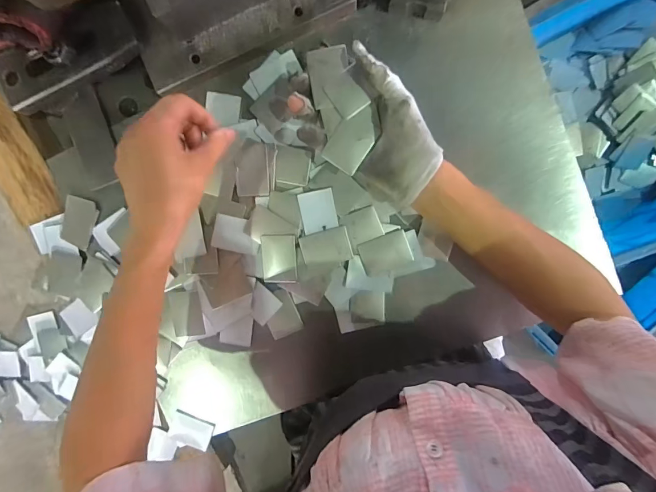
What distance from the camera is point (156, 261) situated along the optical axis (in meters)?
0.27

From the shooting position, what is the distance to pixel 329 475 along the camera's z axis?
242 millimetres

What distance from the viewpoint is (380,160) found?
12.84 inches

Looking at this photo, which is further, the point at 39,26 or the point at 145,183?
the point at 39,26

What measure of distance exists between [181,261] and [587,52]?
617 mm

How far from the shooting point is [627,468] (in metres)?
0.21

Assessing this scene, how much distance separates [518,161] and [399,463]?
0.31m

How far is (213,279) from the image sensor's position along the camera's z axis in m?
0.39

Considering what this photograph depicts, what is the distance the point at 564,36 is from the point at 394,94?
43.1cm

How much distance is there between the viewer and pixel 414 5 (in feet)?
1.14

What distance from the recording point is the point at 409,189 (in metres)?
0.32

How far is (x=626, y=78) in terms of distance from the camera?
52.8 cm

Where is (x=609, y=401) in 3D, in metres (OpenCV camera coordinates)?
(0.179, 0.099, 0.242)

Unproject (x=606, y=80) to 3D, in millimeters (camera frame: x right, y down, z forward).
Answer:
(393, -234, 536)

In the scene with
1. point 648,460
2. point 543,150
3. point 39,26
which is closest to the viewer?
point 648,460

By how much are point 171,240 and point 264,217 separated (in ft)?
0.38

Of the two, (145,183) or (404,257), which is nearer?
(145,183)

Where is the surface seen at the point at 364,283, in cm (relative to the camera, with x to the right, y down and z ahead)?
(3.7, 3.8, 38.5)

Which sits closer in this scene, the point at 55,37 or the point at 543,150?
the point at 55,37

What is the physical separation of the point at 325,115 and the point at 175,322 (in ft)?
0.86

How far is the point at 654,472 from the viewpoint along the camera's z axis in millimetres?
210

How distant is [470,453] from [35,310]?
20.64 inches

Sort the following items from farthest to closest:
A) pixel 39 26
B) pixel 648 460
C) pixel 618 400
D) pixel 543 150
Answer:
pixel 543 150 → pixel 39 26 → pixel 618 400 → pixel 648 460
